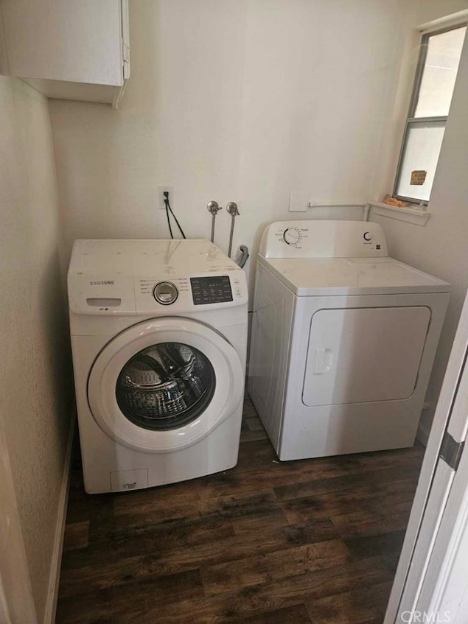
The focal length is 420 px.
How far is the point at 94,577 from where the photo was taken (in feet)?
4.53

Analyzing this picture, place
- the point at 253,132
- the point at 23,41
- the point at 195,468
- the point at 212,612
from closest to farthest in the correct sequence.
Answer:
1. the point at 23,41
2. the point at 212,612
3. the point at 195,468
4. the point at 253,132

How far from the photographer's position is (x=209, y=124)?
204 cm

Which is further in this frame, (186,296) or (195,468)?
(195,468)

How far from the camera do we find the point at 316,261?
2.11 metres

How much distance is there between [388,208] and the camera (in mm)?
2246

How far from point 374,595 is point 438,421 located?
0.94 meters

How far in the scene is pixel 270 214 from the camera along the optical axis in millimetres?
2275

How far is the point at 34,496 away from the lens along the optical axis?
44.2 inches

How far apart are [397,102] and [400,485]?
74.3 inches

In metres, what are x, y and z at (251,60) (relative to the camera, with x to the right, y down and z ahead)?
(0.08, -1.18, 1.99)

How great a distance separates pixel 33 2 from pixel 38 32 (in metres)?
0.06

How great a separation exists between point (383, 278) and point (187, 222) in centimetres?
99

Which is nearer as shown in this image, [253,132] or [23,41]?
[23,41]

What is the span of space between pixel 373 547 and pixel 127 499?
0.95 meters

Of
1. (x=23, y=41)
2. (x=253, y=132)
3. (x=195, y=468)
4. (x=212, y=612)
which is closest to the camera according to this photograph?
(x=23, y=41)

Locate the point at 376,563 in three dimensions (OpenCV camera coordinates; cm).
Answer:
(49, 87, 148)

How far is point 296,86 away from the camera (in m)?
2.08

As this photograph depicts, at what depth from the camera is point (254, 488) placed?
1775 mm

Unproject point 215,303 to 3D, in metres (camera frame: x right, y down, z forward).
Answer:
(-0.07, -0.03, 1.50)

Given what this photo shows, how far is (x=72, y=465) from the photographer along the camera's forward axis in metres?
1.83

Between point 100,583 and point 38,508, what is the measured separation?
15.6 inches
